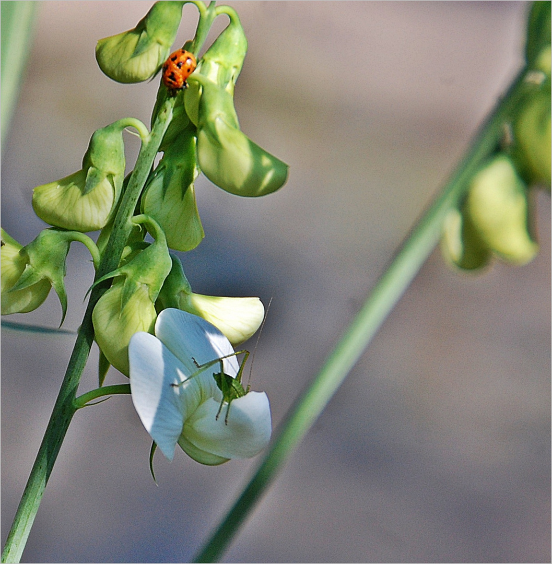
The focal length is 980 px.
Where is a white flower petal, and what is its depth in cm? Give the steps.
Pixel: (156, 390)
Edges: (144, 332), (171, 459)
Span in the image = √((171 - 144)² + (459 - 332)²) = 130 px
Physical span ≈ 2.0 cm
Distance = focal length × physical span / span in the image = 980 × 2.0 / 130 = 15.1 cm
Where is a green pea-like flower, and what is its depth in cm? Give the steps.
Pixel: (131, 297)
Edges: (107, 360), (158, 226)
Span in the image = √((158 - 107)² + (360 - 226)²) = 143 px
Physical span ≈ 2.3 cm
Distance = focal length × physical span / span in the image = 980 × 2.3 / 143 = 15.8 cm
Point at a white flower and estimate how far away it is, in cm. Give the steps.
Pixel: (194, 395)
Edges: (147, 332), (241, 458)
Span in the image = √((241 - 147)² + (458 - 332)²) = 157 px
Physical span ≈ 2.6 cm
Distance = focal length × physical span / span in the image = 980 × 2.6 / 157 = 16.2 cm
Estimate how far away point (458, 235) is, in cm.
12.7
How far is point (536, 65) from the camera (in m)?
0.126
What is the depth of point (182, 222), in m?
0.165
